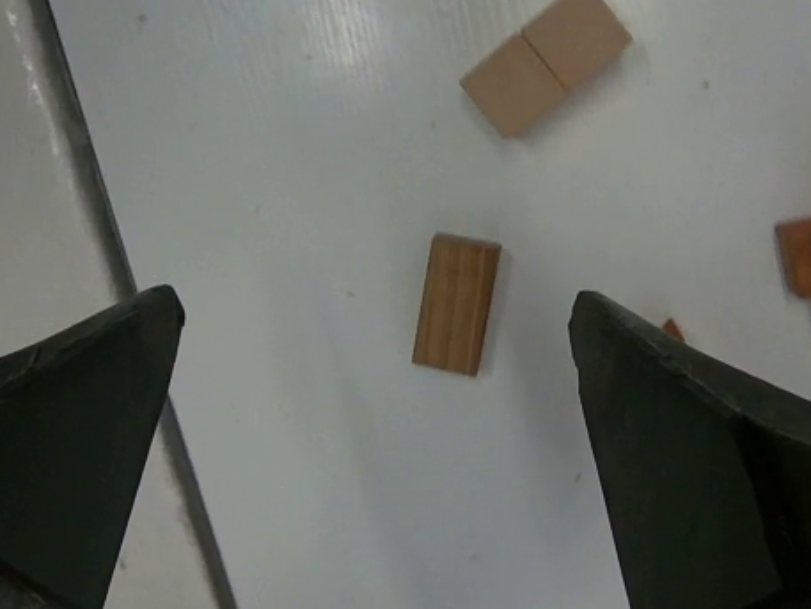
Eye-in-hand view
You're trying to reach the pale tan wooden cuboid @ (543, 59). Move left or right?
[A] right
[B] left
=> A
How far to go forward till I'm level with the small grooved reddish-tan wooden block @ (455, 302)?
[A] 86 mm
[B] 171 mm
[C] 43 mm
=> A
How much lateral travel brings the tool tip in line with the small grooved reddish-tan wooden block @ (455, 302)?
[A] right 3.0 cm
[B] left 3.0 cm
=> A
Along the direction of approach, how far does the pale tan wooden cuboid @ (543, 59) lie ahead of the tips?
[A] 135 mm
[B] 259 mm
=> A
